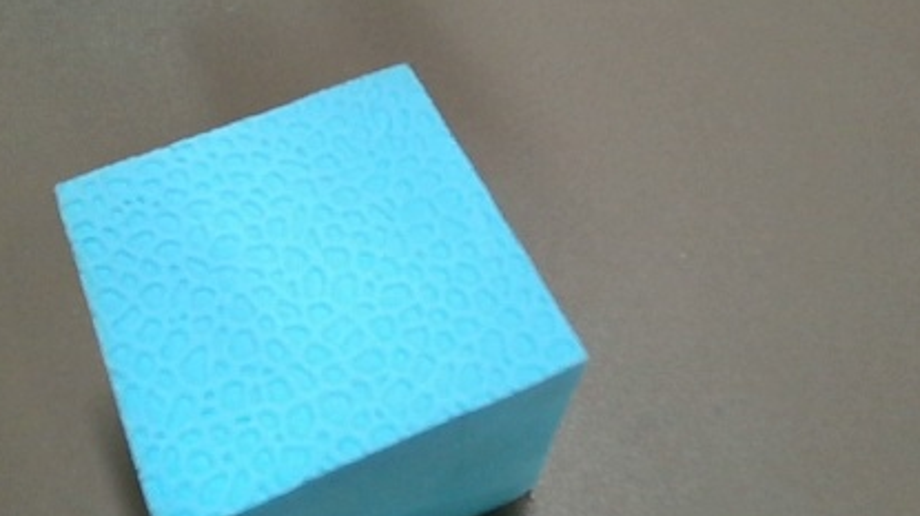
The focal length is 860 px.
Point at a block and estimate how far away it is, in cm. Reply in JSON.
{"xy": [342, 355], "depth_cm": 11.4}
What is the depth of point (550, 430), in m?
0.135
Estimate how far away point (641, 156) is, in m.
0.207
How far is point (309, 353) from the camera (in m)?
0.114
